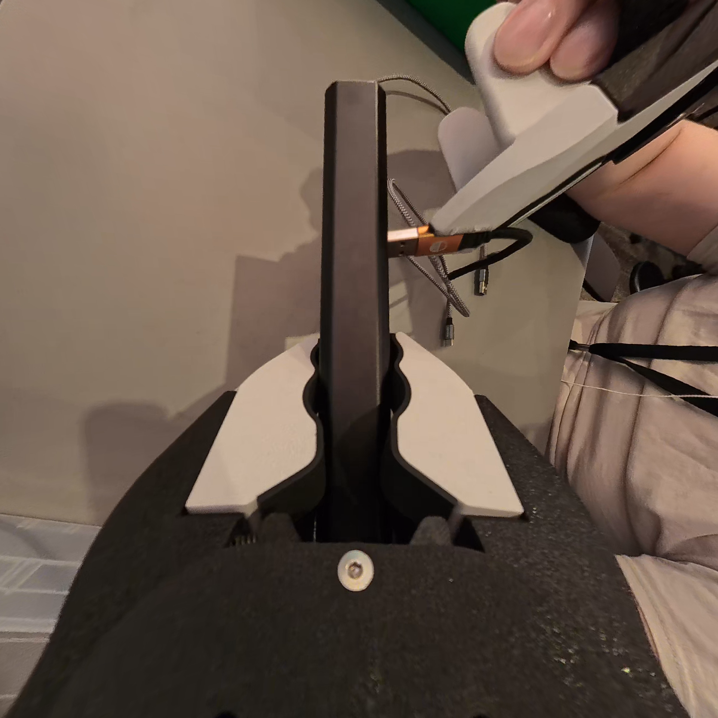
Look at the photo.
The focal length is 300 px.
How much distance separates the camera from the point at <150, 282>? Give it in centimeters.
22.6
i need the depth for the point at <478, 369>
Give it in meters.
0.333
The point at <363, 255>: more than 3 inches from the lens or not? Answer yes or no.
yes
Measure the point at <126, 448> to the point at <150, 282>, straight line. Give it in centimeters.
12.4
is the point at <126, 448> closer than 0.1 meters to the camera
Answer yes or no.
no
